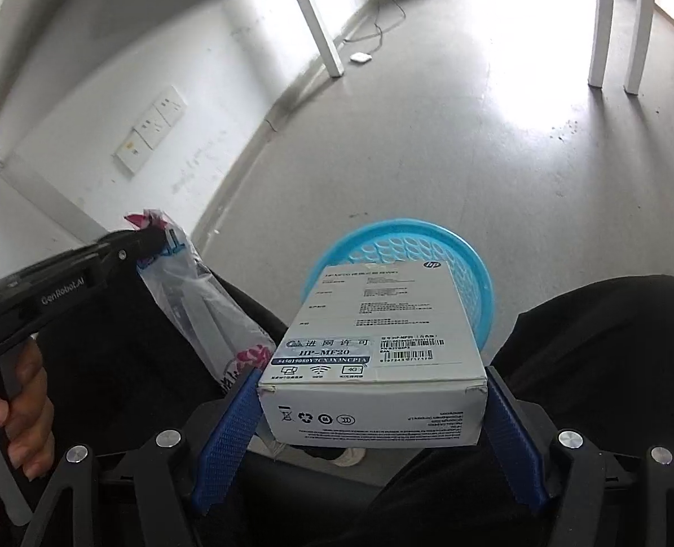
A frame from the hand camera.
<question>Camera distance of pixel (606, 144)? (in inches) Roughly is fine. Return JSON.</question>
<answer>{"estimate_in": 28}</answer>
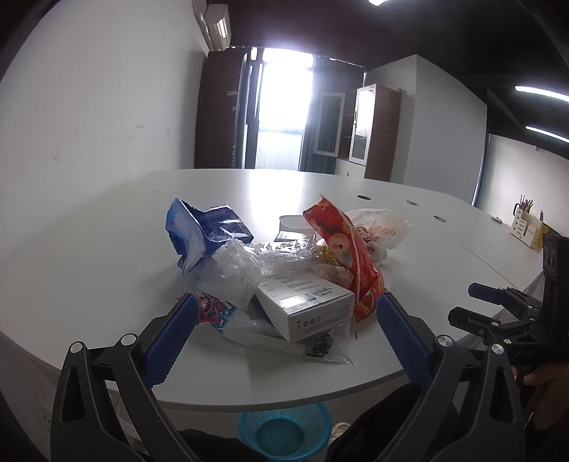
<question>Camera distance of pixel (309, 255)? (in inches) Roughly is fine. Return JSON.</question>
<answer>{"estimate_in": 11}</answer>
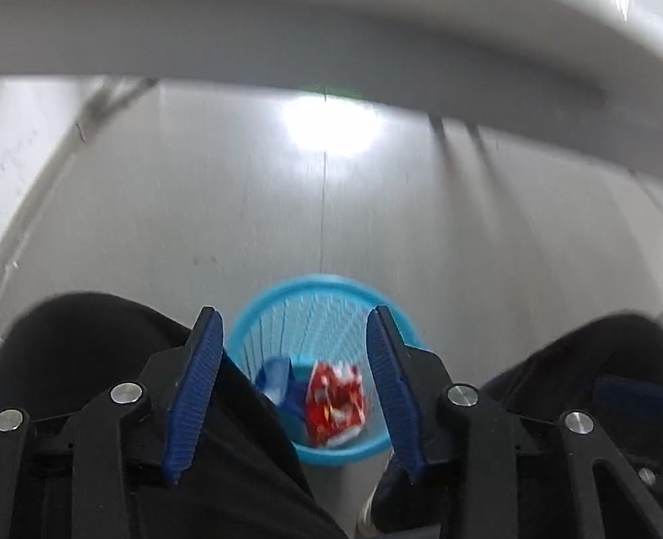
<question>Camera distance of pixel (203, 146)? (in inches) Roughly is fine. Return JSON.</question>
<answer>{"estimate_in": 41}</answer>
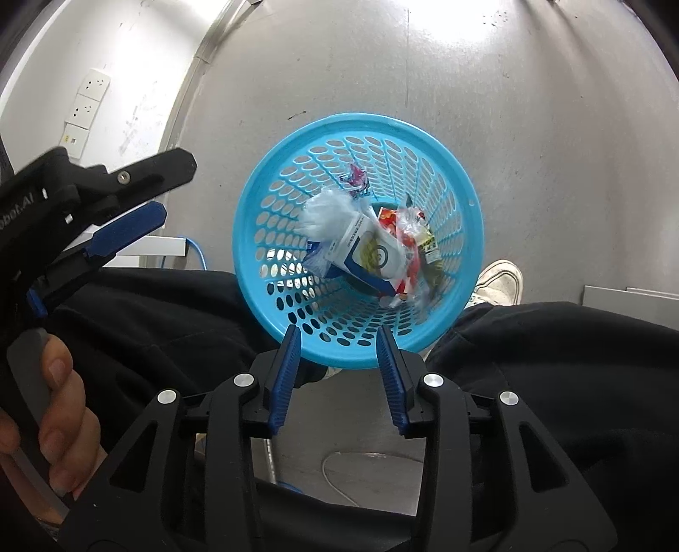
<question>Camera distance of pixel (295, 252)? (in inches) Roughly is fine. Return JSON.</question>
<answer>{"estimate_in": 14}</answer>
